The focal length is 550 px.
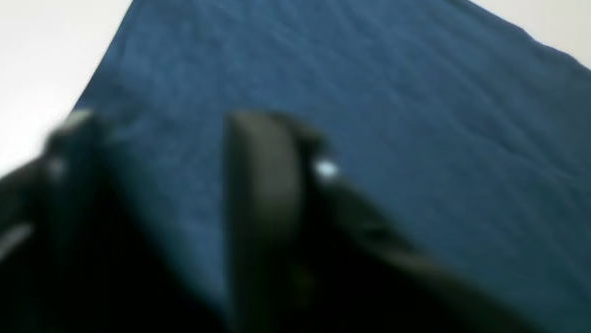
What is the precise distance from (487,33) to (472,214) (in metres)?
0.15

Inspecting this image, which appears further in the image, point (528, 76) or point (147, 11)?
point (528, 76)

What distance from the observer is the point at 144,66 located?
0.756ft

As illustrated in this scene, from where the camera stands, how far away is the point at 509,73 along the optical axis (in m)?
0.37

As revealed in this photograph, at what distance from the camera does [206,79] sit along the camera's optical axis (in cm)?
24.6

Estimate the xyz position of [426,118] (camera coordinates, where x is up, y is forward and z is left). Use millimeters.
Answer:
(25, 309, -65)

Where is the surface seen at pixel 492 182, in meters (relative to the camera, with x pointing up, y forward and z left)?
(-0.008, 0.309, -0.097)

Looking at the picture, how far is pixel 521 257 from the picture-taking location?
291 mm

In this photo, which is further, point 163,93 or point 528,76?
point 528,76

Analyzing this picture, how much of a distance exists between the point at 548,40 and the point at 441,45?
0.345 feet

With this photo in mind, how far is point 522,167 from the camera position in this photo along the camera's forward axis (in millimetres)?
328

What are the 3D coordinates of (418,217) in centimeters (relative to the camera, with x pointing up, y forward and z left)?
(-2.3, 26.8, -5.3)

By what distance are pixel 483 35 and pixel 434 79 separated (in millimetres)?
70

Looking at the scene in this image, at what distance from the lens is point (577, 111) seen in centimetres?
38.5

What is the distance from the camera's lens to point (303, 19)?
0.993ft

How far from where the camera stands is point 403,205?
0.27 meters

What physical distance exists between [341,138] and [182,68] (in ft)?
0.27

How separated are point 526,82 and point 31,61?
0.29m

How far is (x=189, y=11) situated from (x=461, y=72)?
0.17m

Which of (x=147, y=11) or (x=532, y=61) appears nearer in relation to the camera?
(x=147, y=11)

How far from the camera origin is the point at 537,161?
33.7 centimetres
